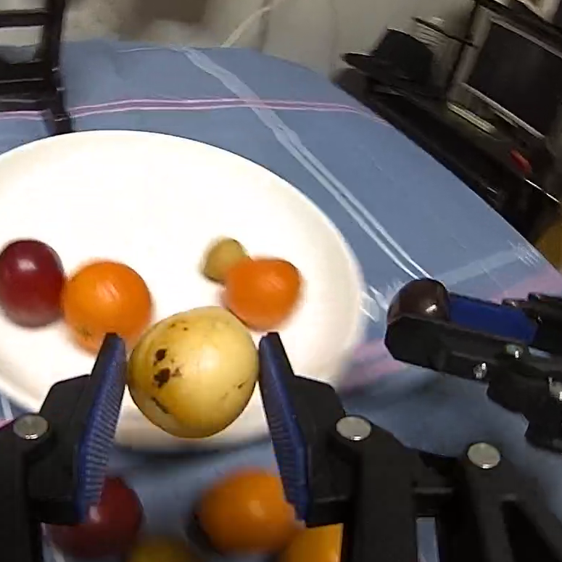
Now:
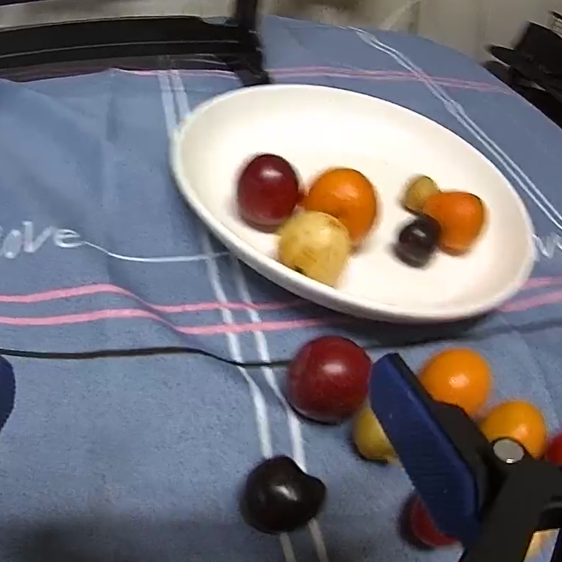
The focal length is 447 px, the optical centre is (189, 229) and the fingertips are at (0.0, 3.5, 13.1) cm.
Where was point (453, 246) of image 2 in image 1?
[257, 326]
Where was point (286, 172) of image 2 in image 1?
[44, 263]
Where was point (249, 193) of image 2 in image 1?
[6, 287]
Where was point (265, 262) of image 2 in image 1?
[2, 385]
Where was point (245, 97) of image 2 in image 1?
[23, 158]
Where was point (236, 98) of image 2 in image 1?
[11, 161]
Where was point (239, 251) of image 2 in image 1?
out of view
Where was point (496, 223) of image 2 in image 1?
[315, 292]
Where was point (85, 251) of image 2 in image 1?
out of view
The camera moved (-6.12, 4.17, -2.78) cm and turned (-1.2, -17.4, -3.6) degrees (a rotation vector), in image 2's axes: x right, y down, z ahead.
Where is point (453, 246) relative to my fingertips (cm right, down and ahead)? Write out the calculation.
In image 1: (257, 326)
Lens distortion: significant, but it mostly cancels in the depth
With the camera's turn undone = (257, 326) rotated by (1.2, 17.4, 3.6) degrees = (400, 334)
Parallax in y = 334 - 246 = 88 px
Pixels from centre = 334 - 229 = 105 px
Depth = (focal length * move down - pixels from centre * move ahead) / parallax = (447 * 4.17 - 105 * (-2.78)) / 88 = (1863.99 - (-291.9)) / 88 = 2155.89 / 88 = 24.5 cm
Right of the camera ~ 16.6 cm
Down from the camera ~ 1.0 cm
From the fingertips = (right, down, depth) - fingertips = (16.6, 1.0, 24.5) - (0.0, 3.5, 13.1) = (16.6, -2.5, 11.4) cm
Between the fingers? no
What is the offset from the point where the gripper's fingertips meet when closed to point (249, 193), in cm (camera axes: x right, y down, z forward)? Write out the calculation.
In image 1: (6, 287)
Lens distortion: too large to triangulate
Depth ~ 24.6 cm
Right of the camera = (x - centre x) * depth / focal length = (249 - 189) * 24.6 / 447 = 3.3 cm
Down from the camera = (y - centre y) * depth / focal length = (193 - 229) * 24.6 / 447 = -2.0 cm
From the fingertips = (right, down, depth) - fingertips = (3.3, -2.0, 24.6) - (0.0, 3.5, 13.1) = (3.3, -5.5, 11.5) cm
Between the fingers? no
